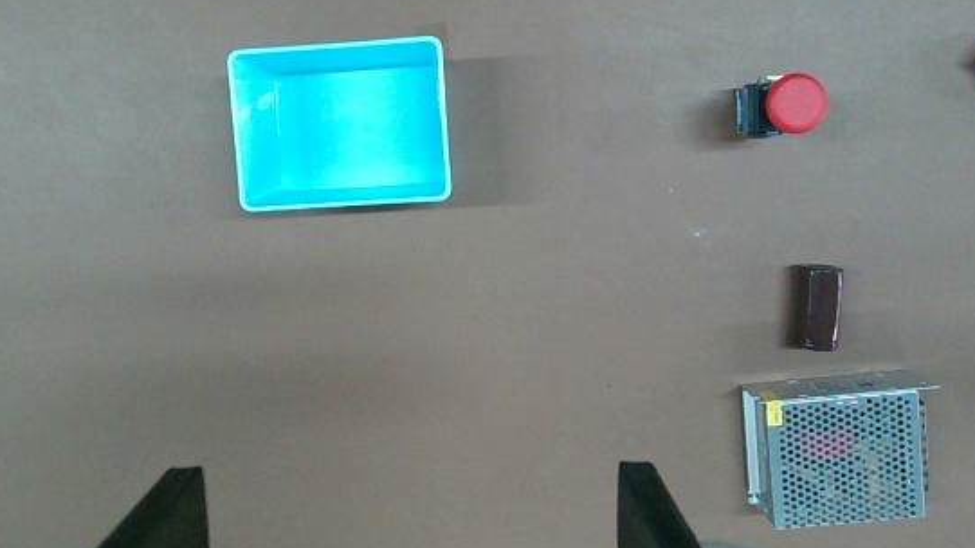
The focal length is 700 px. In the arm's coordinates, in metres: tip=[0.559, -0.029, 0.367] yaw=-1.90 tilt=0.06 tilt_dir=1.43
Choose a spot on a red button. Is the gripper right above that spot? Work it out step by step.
Red button: pixel (797, 101)
Going straight down, the gripper lands at: (475, 248)
Gap right in the image ≈ 0.212 m
Gap up in the image ≈ 0.103 m
Image right, in the arm's axes = (cos(yaw), sin(yaw)) = (cos(-1.90), sin(-1.90)) = (-0.323, -0.946)
Image up, in the arm's axes = (-sin(yaw), cos(yaw)) = (0.946, -0.323)
Move = gap right × image right + gap up × image up = 0.212 × (-0.323, -0.946) + 0.103 × (0.946, -0.323) = (0.029, -0.234) m
Goal = tip + move = (0.559, -0.029) + (0.029, -0.234) = (0.588, -0.263) m
Length of the move = √(0.029² + (-0.234)²) = 0.236 m
Lined up (within 0.02 m)? 0.236 ≥ 0.02, so no
